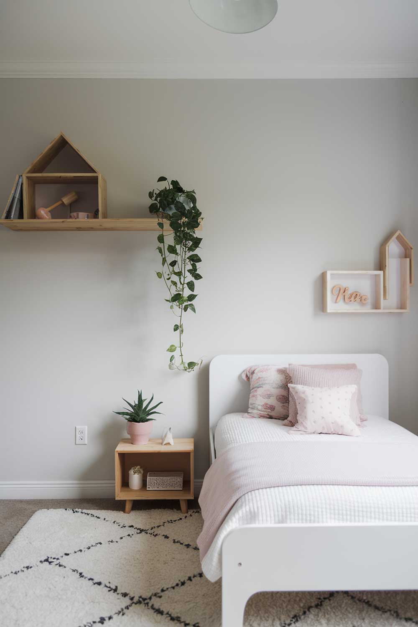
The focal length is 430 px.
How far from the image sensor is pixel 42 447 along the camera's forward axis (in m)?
2.71

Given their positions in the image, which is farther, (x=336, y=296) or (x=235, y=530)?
(x=336, y=296)

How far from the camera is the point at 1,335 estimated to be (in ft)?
8.90

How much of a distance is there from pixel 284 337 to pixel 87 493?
1.60 m

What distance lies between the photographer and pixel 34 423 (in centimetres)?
272

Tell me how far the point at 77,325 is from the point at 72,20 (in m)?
1.71

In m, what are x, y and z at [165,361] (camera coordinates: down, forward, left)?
(0.31, 2.74, 0.28)

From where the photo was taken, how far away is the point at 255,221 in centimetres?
274

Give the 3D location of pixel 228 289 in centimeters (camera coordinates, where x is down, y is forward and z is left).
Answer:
(-16, 273, -12)

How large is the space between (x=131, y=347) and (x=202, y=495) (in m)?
1.07

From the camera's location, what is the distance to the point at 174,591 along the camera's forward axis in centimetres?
175

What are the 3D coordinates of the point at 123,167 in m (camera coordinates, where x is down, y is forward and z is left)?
(-0.93, 2.72, 0.55)

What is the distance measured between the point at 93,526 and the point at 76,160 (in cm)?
216

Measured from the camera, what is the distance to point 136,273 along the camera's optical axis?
2.72 meters

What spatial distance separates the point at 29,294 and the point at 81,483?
1246mm

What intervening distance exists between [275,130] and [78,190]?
1.32 m

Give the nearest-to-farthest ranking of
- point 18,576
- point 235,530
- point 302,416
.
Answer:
point 235,530 → point 18,576 → point 302,416

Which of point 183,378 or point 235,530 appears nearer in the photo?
point 235,530

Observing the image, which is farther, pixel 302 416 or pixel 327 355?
pixel 327 355

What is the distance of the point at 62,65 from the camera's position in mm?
2680

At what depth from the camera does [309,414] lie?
7.15 ft

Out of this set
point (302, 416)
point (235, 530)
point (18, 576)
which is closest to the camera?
point (235, 530)

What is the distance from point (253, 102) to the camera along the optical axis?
274cm
